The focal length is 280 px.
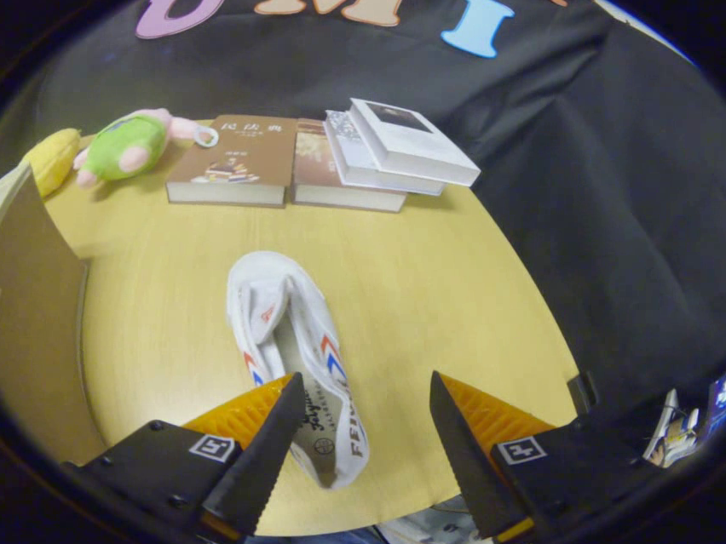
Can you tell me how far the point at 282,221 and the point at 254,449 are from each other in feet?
1.02

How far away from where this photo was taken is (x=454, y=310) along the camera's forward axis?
0.33 meters

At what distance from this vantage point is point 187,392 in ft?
0.63

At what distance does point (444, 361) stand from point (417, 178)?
0.28m

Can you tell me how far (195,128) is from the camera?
0.32 m

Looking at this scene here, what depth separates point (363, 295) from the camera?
308mm

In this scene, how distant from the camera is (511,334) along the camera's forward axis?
0.33m

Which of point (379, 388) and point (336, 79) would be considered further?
point (336, 79)

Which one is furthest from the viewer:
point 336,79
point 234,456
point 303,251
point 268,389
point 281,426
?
point 336,79

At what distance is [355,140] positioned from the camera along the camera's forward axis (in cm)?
40.0

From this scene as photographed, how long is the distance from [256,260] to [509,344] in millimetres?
320

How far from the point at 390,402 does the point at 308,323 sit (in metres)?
0.12

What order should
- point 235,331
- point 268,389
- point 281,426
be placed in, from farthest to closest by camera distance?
1. point 235,331
2. point 268,389
3. point 281,426

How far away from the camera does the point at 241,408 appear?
0.10 meters

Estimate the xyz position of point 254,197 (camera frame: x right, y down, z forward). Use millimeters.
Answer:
(-141, -109, 330)

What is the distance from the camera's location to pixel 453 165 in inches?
14.39

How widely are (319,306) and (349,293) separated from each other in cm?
6.4

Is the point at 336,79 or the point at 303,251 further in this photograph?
the point at 336,79

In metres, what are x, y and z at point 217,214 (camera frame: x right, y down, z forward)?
(-0.186, -0.084, 0.317)

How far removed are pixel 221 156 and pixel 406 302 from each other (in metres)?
0.35

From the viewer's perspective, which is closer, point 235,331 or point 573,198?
point 235,331

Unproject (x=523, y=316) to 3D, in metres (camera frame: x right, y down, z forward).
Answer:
(0.231, 0.074, 0.352)

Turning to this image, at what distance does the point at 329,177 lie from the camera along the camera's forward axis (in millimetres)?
365
